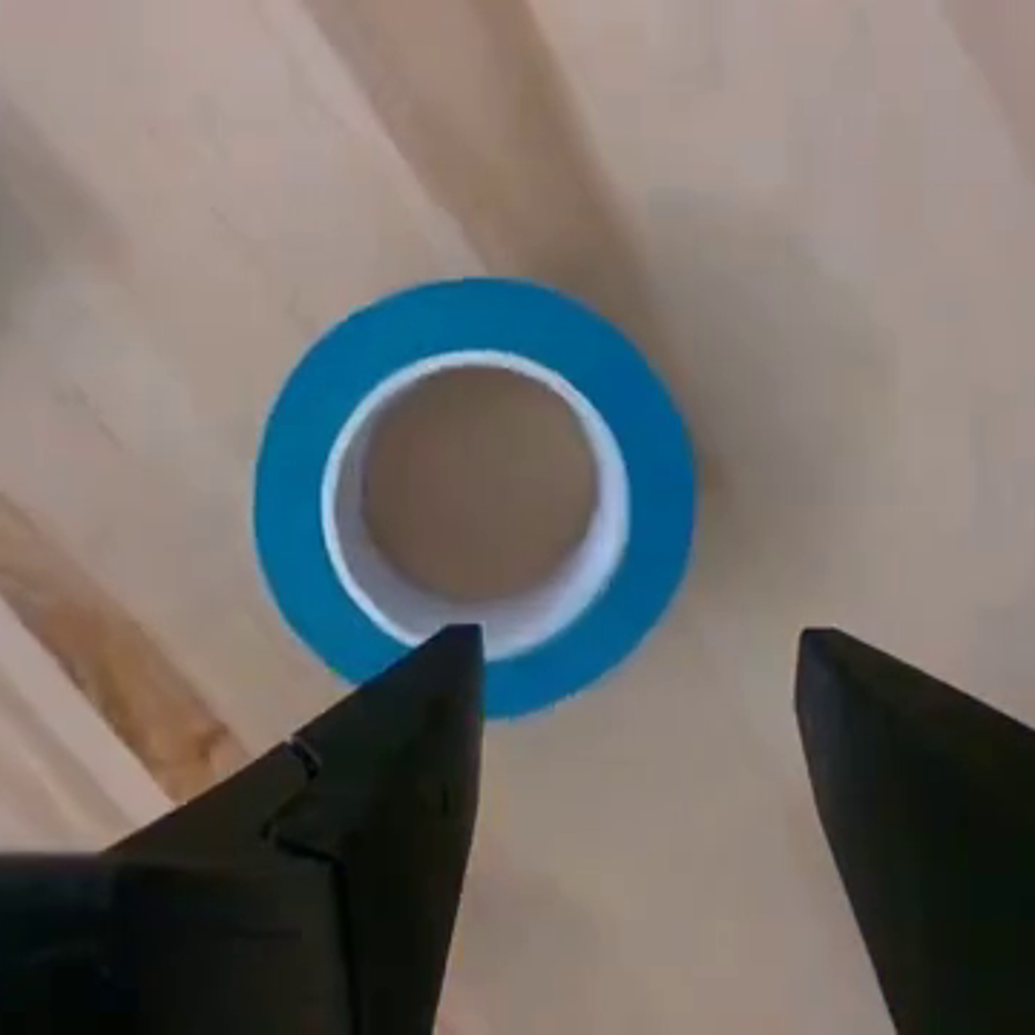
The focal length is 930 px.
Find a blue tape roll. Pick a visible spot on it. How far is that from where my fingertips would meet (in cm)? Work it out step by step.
Where the fingertips would meet: pixel (647, 690), depth ≈ 11.0 cm
Blue tape roll: pixel (570, 628), depth ≈ 13.5 cm
Ahead = object depth − fingertip depth = 13.5 − 11.0 = 2.5 cm
Right of the fingertips ≈ -0.9 cm
Down from the fingertips ≈ -0.5 cm
Straight-line distance = √(ahead² + right² + down²) = √(2.5² + (-0.9)² + (-0.5)²) = 2.7 cm
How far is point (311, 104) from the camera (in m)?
0.144
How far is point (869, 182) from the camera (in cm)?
15.3
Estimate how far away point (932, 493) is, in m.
0.162
